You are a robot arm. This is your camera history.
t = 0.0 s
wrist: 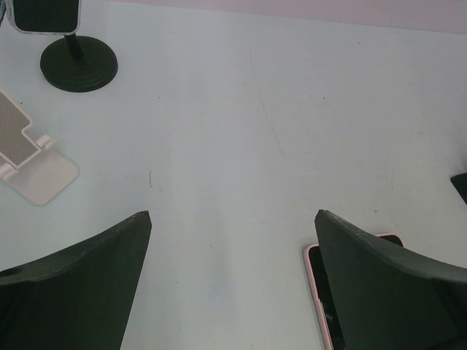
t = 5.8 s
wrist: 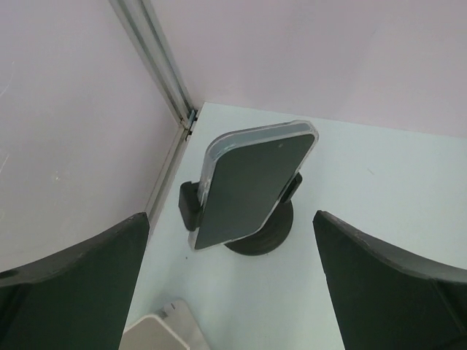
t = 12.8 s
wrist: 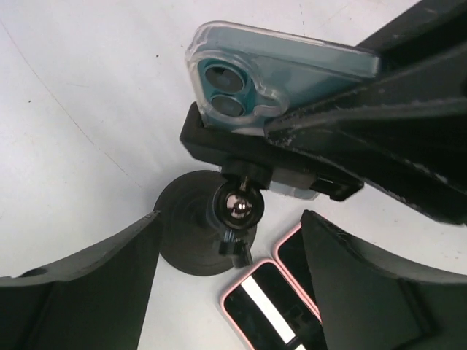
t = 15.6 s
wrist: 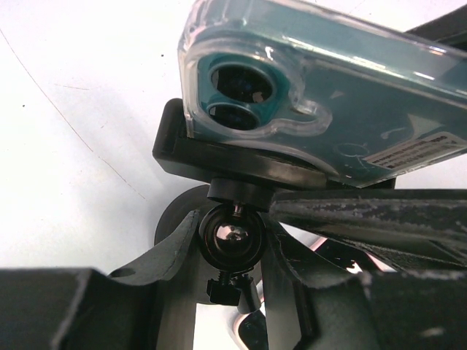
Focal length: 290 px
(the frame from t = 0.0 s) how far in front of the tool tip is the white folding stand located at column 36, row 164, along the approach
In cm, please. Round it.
17 cm
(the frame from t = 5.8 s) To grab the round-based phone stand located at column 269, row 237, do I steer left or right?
right
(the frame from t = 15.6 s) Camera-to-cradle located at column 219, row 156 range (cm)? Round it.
11 cm
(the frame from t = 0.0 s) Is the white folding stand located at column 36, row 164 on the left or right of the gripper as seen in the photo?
left
